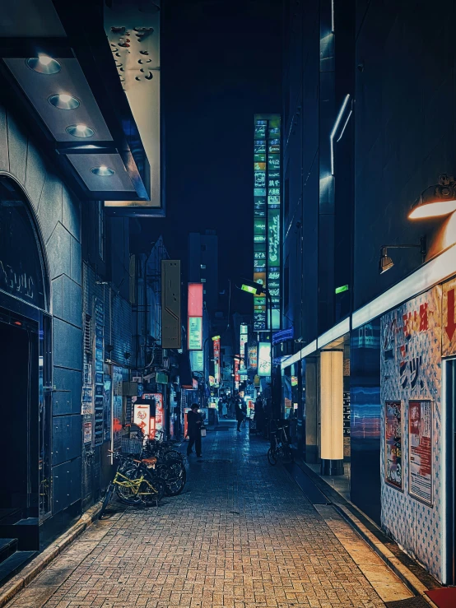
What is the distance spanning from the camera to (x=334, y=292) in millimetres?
20328

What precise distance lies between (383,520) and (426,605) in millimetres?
3899

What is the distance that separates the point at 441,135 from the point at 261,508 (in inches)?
346

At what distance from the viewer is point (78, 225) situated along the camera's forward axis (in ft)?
41.0

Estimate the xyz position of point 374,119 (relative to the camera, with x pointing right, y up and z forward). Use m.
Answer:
(2.73, 3.42, 12.09)

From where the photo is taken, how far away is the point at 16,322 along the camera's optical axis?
359 inches

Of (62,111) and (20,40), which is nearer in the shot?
(20,40)

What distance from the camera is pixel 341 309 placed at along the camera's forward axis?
20.5 meters

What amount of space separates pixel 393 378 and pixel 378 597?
3639 millimetres

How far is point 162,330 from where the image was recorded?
970 inches

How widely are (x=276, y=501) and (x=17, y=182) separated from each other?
9.30 m

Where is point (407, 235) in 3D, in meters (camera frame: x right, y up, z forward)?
(2.66, 1.02, 9.69)

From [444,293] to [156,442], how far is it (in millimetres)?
11879

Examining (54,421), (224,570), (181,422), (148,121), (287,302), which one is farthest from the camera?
(181,422)

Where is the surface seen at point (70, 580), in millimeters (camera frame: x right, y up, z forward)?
(-2015, -3536, 8328)

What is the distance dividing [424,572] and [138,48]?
36.3ft

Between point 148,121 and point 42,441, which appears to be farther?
point 148,121

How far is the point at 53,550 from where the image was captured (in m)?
9.52

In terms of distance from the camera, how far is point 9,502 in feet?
31.7

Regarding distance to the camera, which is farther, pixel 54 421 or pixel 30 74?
pixel 54 421

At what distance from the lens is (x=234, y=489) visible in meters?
16.3

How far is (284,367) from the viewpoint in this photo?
3212cm

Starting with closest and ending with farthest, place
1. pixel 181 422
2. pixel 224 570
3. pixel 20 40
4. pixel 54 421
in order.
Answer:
pixel 20 40, pixel 224 570, pixel 54 421, pixel 181 422
